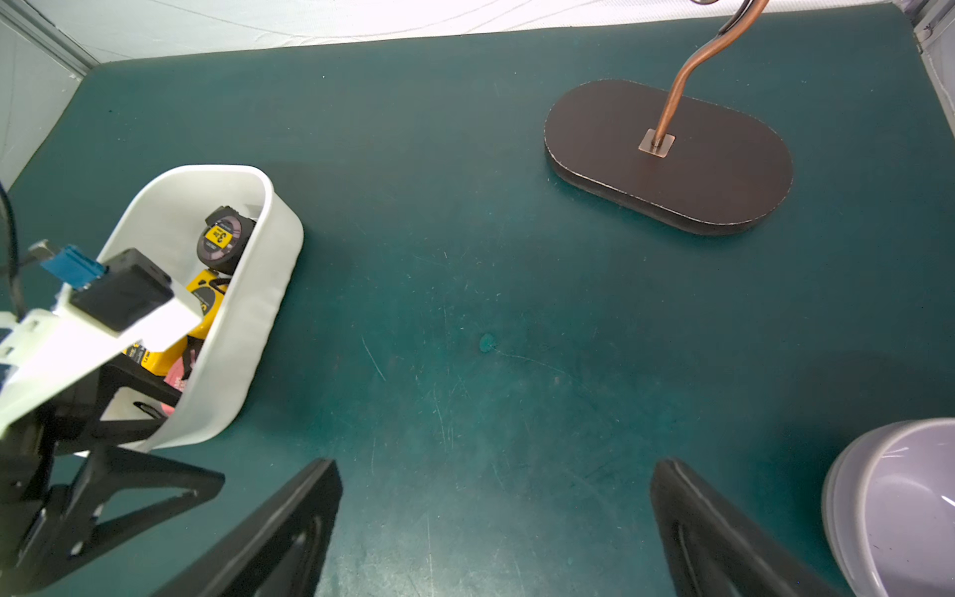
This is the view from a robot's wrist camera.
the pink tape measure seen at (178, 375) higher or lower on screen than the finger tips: Higher
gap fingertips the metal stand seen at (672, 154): 32.6 cm
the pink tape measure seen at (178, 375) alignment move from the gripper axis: Left 28.4 cm / down 11.2 cm
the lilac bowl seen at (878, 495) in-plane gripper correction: Right 23.8 cm / down 11.0 cm
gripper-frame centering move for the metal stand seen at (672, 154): Right 17.0 cm / up 5.3 cm
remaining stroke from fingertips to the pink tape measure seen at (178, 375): 17.4 cm
